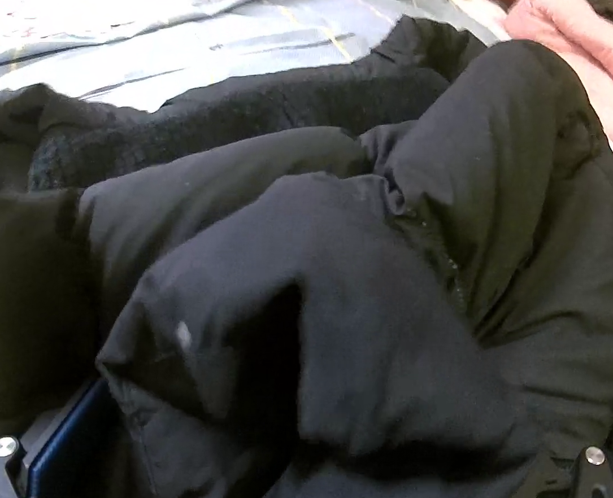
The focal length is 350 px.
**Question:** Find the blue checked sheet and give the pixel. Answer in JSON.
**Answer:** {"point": [153, 35]}

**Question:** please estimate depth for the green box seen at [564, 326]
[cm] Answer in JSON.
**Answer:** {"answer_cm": null}

